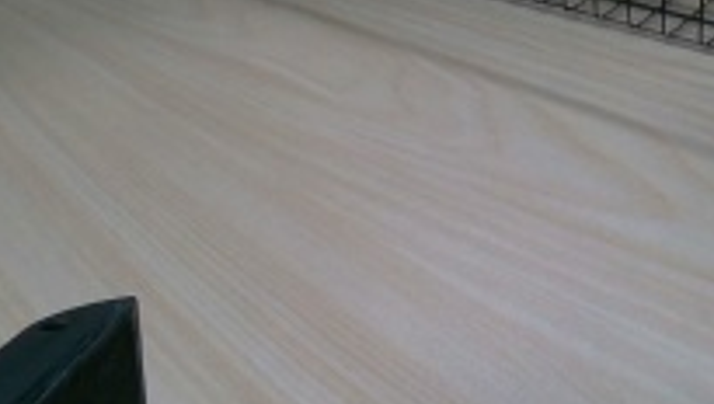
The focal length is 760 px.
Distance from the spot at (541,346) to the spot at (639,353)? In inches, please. 0.8 inches
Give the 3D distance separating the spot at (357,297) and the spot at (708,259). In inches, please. That's roughly 3.4 inches.
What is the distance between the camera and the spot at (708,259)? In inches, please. 6.8 inches or so.
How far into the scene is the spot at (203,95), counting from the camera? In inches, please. Approximately 11.7 inches.
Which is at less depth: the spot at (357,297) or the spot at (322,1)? The closer one is the spot at (357,297).
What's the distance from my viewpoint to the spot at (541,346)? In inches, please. 6.6 inches, roughly.
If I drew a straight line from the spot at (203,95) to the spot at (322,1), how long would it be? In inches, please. Close to 3.0 inches.
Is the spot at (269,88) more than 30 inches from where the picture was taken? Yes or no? No
